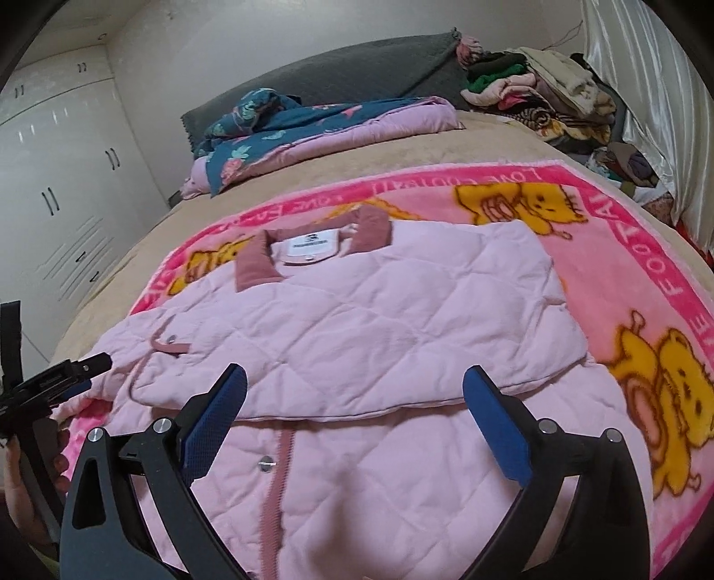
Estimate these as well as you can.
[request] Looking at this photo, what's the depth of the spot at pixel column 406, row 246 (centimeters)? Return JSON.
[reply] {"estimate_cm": 29.1}
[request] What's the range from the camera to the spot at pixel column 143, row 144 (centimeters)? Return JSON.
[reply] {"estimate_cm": 182.4}
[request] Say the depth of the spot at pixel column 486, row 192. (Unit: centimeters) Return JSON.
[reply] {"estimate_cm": 41.9}
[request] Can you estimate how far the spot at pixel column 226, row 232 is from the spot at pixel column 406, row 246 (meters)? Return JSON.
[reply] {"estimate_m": 0.486}
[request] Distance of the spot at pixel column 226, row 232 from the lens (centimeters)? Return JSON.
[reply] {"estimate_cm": 59.7}
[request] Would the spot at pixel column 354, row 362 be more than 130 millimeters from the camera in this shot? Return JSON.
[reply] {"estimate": true}
